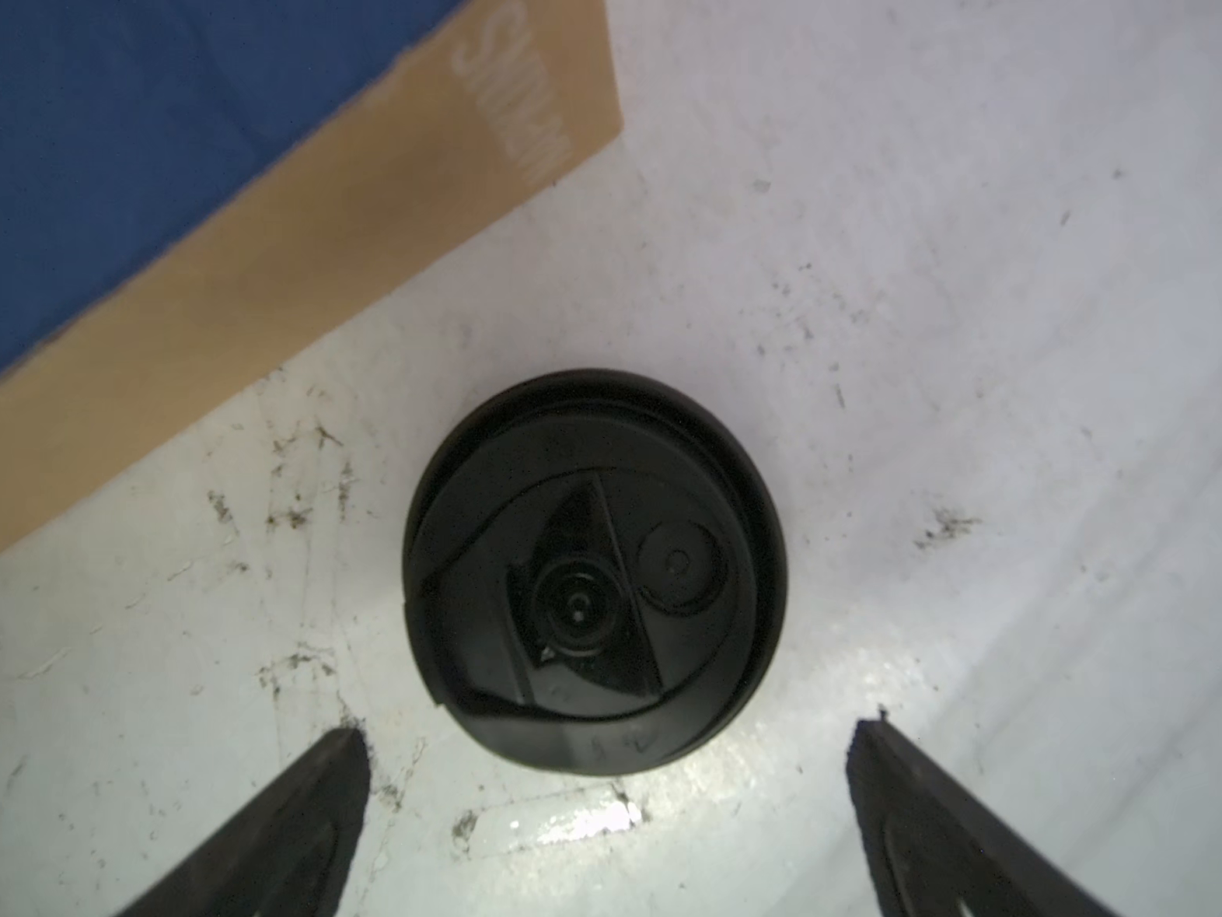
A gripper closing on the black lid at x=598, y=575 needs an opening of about 8.3 centimetres.
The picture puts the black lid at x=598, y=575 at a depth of 10.9 centimetres.
